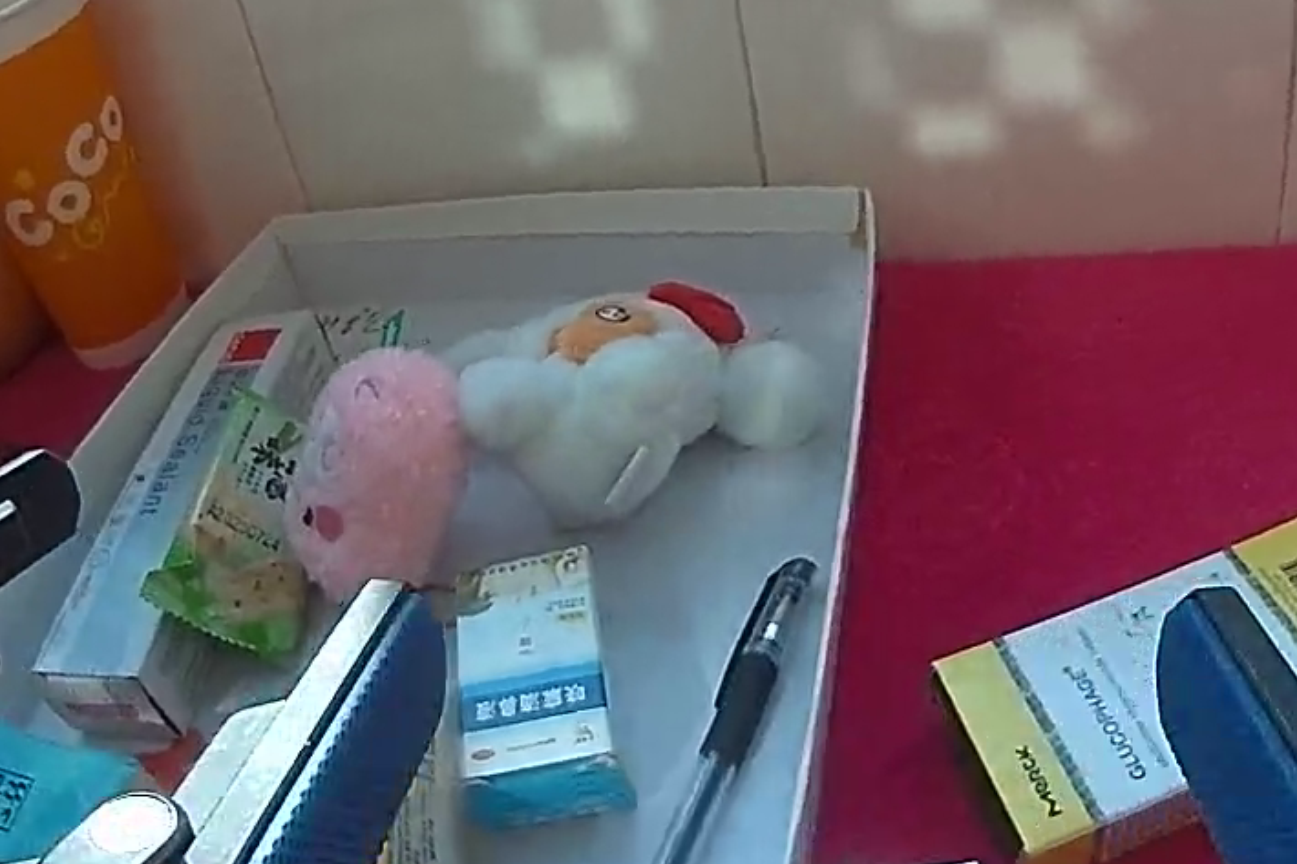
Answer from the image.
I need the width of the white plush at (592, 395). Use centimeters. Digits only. 5.3
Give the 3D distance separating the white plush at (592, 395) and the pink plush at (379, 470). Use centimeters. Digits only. 6.1
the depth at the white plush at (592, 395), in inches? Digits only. 11.5
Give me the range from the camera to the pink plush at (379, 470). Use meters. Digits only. 0.280
